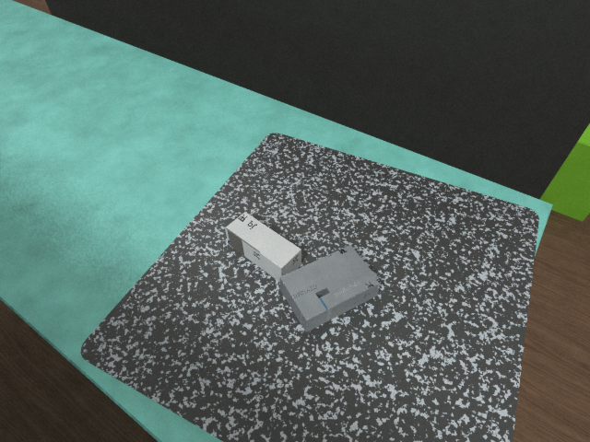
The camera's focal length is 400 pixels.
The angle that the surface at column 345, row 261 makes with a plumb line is 90 degrees.
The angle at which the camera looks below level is 49 degrees.
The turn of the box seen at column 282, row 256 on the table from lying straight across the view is 40 degrees.
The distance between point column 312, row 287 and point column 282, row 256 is 5 centimetres.
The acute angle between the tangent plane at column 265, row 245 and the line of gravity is 90 degrees.
